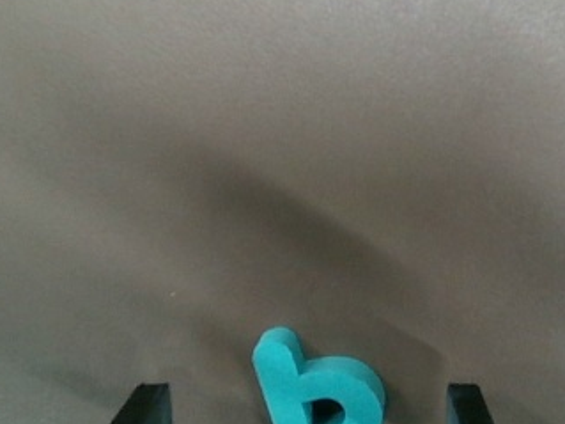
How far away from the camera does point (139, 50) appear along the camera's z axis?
14.9 centimetres

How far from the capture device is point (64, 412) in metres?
0.179

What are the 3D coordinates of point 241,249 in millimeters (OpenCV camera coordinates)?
(-9, 8, 159)

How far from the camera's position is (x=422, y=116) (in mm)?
143

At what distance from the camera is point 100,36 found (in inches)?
5.87

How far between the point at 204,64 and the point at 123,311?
0.203 ft

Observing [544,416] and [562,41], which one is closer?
[562,41]

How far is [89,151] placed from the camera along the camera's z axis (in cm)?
15.7

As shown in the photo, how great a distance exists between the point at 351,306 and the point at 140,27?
0.253 ft

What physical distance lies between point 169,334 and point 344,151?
61mm

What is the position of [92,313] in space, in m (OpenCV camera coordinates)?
(-0.044, 0.023, 0.170)

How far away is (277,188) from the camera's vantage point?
0.153 m

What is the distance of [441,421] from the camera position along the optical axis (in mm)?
165

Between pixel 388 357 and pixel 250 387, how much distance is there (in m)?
0.034

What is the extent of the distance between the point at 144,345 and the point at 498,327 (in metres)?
0.083

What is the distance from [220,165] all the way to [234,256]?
21 mm

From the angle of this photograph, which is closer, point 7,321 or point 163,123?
point 163,123

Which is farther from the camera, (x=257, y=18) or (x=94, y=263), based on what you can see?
(x=94, y=263)

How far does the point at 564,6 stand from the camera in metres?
0.132

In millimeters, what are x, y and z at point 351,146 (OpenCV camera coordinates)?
(15, -14, 148)

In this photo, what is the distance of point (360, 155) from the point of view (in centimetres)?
14.8
